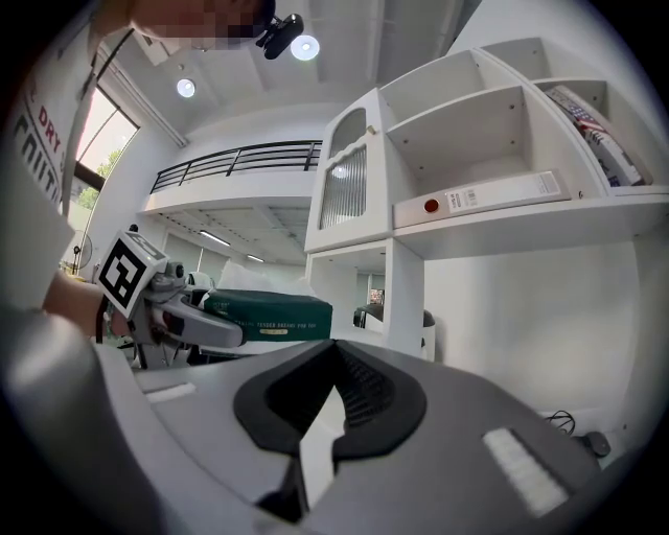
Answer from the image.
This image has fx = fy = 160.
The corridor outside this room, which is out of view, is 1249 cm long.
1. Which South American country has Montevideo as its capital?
Montevideo is the capital of Uruguay.
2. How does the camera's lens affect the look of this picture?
It gives a wide fisheye view with curved distortion and dark corners.
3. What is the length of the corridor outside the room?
1249 cm
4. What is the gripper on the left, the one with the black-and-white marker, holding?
A green tissue box
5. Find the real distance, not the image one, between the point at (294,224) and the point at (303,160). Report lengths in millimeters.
Around 1407 mm.
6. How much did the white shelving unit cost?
The photo can't show what the shelving unit cost, so I can't tell.
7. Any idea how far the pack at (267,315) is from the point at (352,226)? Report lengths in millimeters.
Around 276 mm.
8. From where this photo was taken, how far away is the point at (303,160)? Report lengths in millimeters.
Around 2338 mm.
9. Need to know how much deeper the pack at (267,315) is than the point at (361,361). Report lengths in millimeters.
Around 80 mm.
